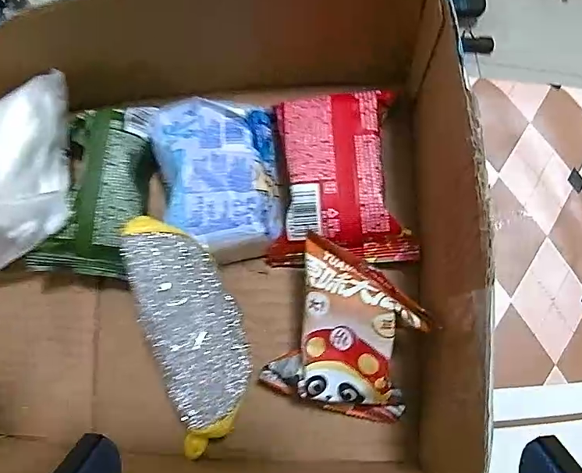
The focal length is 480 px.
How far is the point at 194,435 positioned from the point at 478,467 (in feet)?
0.508

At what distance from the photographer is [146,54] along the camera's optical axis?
0.267 m

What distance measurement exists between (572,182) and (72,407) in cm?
35.7

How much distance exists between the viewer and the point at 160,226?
0.226 meters

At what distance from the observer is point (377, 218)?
24.4 centimetres

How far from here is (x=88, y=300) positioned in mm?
284

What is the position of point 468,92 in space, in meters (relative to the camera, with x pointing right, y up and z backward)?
(0.071, 0.061, -0.183)

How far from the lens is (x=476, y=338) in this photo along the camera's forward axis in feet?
0.555

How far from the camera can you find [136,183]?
0.875ft

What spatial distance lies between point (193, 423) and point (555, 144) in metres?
0.286

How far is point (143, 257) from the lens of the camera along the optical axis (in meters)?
0.223

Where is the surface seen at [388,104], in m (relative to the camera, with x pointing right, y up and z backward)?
(0.055, 0.078, -0.271)

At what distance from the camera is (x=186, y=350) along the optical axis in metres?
0.226

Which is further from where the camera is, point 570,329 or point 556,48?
point 556,48

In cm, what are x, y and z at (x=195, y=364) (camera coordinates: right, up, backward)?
(-4.7, -6.2, -22.7)

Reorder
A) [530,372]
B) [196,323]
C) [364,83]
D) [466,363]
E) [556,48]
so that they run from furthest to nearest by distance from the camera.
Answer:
1. [556,48]
2. [364,83]
3. [530,372]
4. [196,323]
5. [466,363]

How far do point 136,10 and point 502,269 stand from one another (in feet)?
0.846

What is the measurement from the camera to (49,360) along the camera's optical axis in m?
0.276

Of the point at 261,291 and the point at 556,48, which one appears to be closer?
the point at 261,291

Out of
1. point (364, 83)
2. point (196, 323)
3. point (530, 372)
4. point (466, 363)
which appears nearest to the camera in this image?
point (466, 363)

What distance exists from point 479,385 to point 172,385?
5.83 inches

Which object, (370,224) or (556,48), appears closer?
(370,224)

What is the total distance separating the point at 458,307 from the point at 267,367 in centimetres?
10.7
